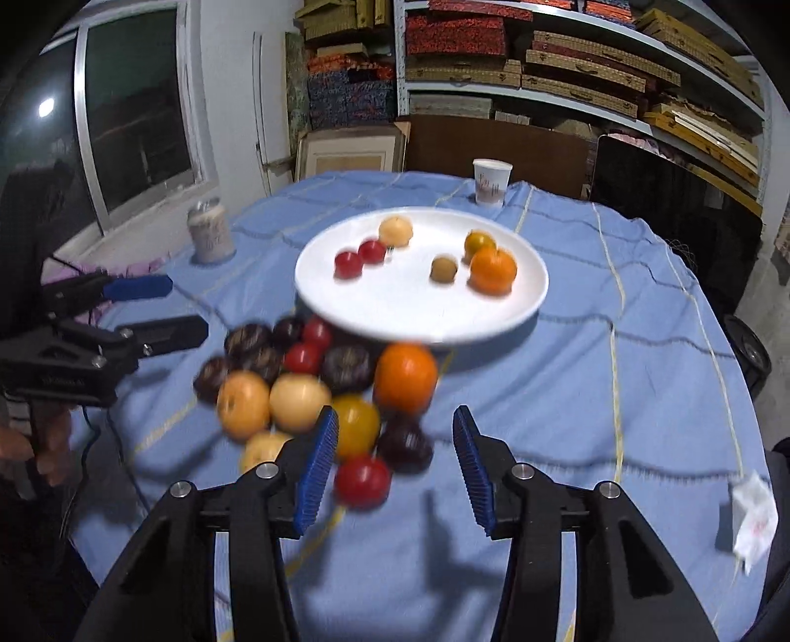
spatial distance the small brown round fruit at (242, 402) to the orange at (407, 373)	11 cm
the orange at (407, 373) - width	4 cm
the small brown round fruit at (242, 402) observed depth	18 cm
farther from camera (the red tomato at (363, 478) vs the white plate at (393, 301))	The white plate
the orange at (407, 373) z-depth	18 cm
